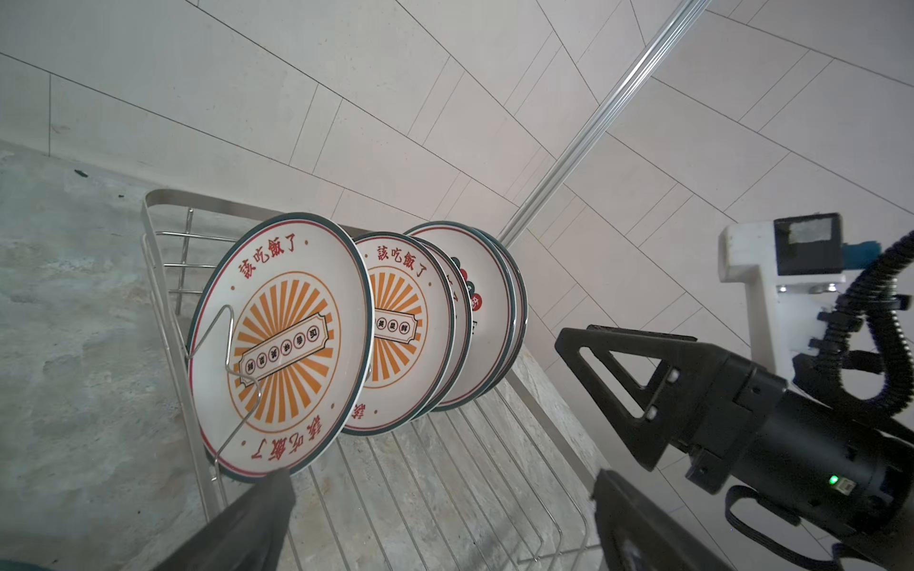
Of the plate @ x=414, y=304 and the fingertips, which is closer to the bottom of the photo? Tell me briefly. The fingertips are closer to the bottom edge than the plate @ x=414, y=304.
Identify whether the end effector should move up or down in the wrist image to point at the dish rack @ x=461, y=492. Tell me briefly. Down, in the camera frame.
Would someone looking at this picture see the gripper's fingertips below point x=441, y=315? Yes.
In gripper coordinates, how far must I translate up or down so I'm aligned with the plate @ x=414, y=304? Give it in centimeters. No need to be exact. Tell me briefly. The gripper should go 5 centimeters down.
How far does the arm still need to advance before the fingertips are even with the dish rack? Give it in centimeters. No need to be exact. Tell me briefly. Roughly 17 centimeters ahead of the tips.
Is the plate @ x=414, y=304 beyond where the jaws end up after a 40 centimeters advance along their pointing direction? no
